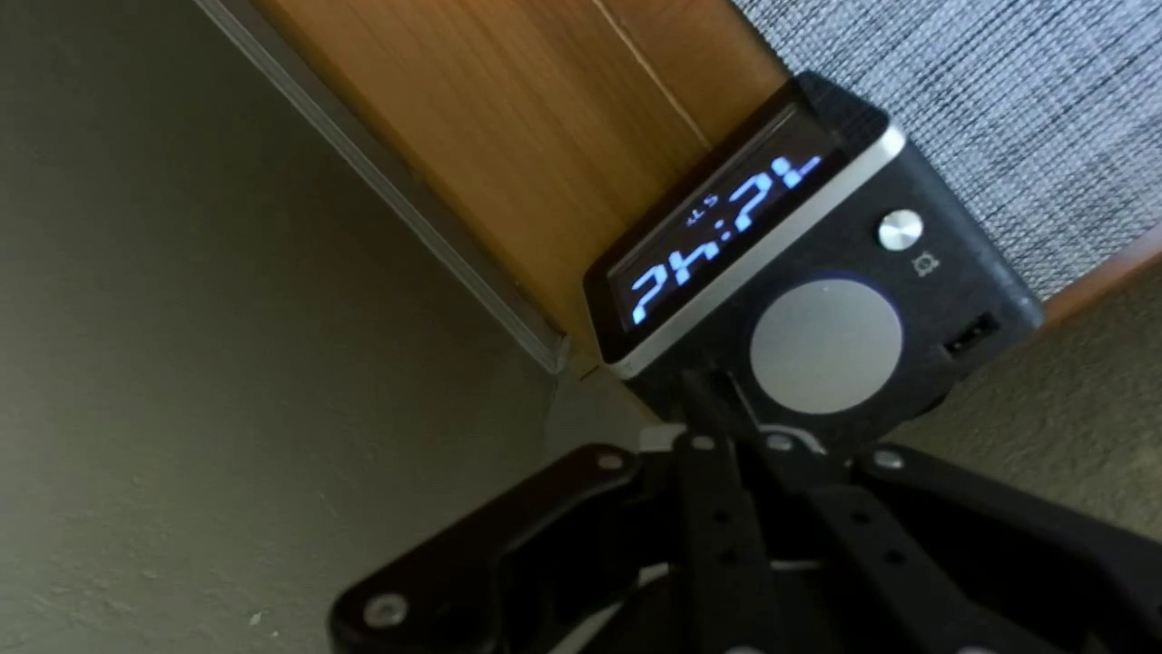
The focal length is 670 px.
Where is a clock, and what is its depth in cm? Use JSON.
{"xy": [808, 250], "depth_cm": 17.0}
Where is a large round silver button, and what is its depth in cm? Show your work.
Pixel: (826, 345)
Edges: (753, 370), (899, 322)
Size in the image = √((899 − 753)² + (370 − 322)²) = 154 px
Physical size ≈ 3.9 cm
Distance from the camera = focal length × physical size / size in the image = 670 × 3.9 / 154 = 17.0 cm
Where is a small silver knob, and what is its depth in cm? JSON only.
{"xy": [901, 230], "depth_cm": 16.6}
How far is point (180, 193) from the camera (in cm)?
48.7
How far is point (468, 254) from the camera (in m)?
0.836
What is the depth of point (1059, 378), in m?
0.326
